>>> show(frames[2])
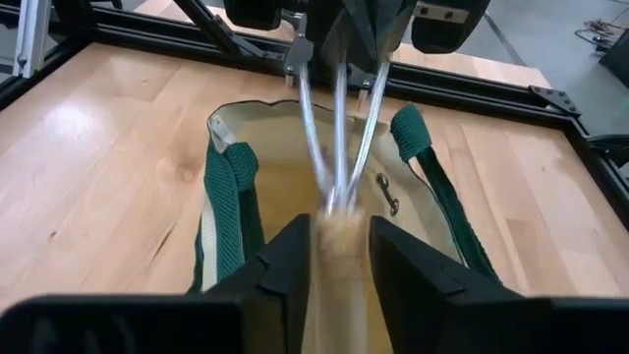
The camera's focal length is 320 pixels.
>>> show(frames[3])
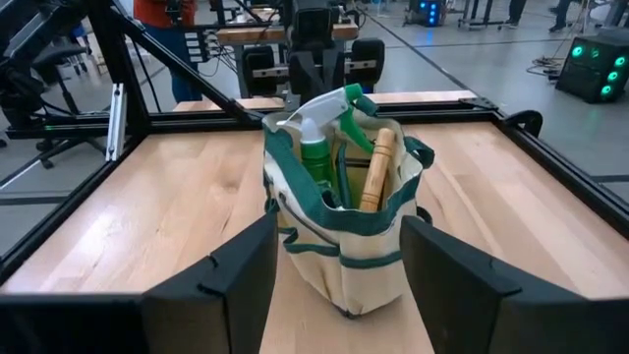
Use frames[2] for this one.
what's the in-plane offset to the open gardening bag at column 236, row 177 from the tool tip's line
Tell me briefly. Roughly 4.7 centimeters to the left and 0.2 centimeters up.
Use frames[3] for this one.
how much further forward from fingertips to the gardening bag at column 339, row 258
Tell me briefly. Approx. 10.1 centimeters.
